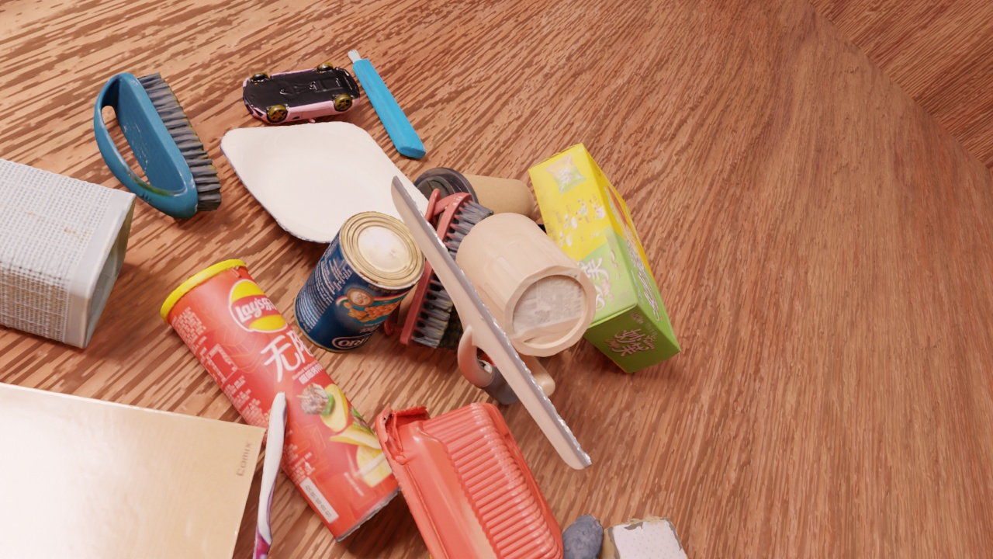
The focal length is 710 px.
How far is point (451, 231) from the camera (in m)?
0.613
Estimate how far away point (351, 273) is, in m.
0.557
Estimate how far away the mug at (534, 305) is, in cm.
58.1
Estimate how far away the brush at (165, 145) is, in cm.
59.2
